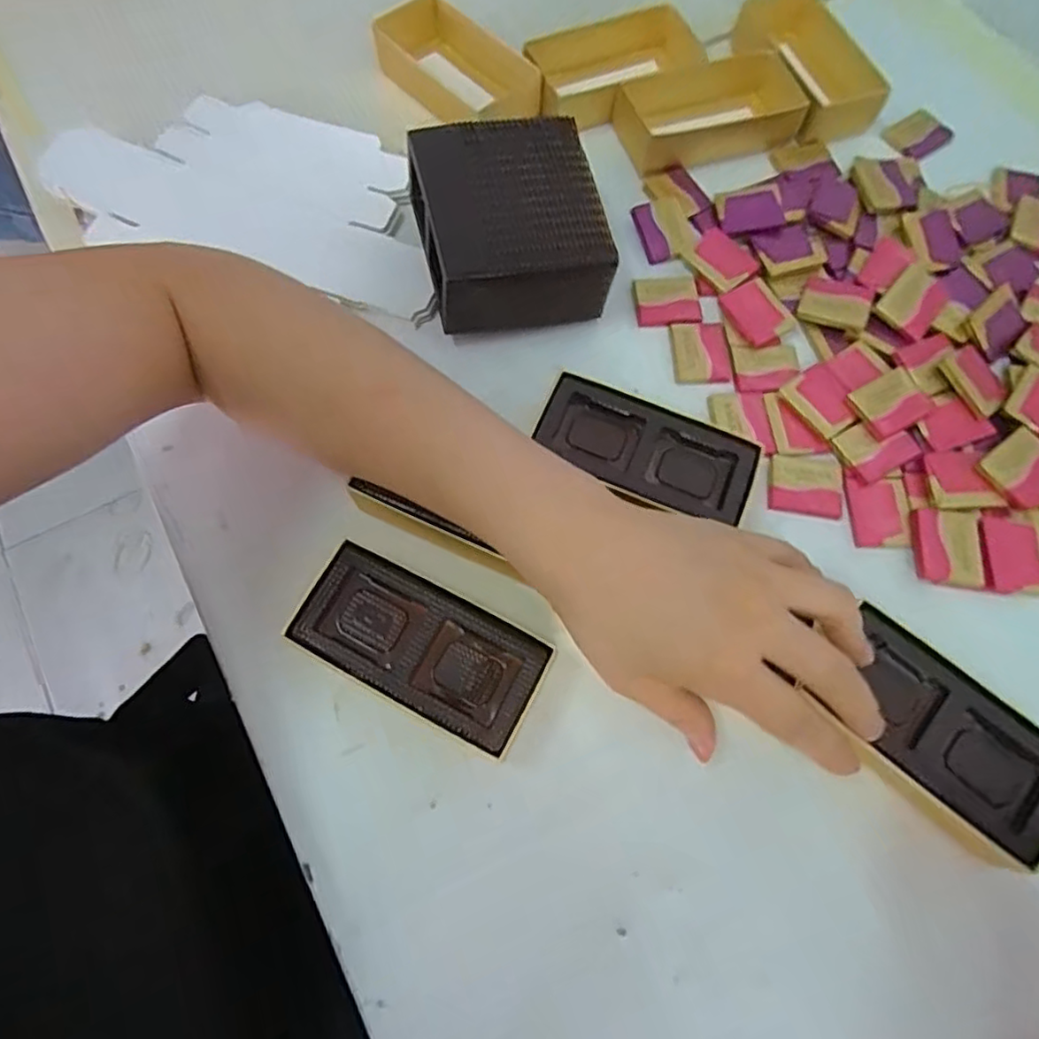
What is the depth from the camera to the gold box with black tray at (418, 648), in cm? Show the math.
Edge pixels: (314, 586), (529, 705)
True size across the line of sight: about 11.6 cm
Size in pixels = sqrt((529 - 314)^2 + (705 - 586)^2) = 246 px
Focal length: about 640 px
Depth = focal length * true size / size in pixels = 640 * 11.6 / 246 = 30.2 cm
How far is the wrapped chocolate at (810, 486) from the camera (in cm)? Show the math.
Edge pixels: (767, 486), (843, 486)
True size across the line of sight: about 4.1 cm
Size in pixels = 843 - 767 = 76 px
Depth = focal length * true size / size in pixels = 640 * 4.1 / 76 = 34.5 cm
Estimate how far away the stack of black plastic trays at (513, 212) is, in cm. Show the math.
Edge pixels: (510, 119), (510, 332)
True size across the line of sight: about 12.4 cm
Size in pixels = 332 - 119 = 213 px
Depth = focal length * true size / size in pixels = 640 * 12.4 / 213 = 37.3 cm
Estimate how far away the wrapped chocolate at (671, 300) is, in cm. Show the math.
Edge pixels: (633, 300), (700, 300)
True size across the line of sight: about 4.1 cm
Size in pixels = 700 - 633 = 67 px
Depth = focal length * true size / size in pixels = 640 * 4.1 / 67 = 39.2 cm
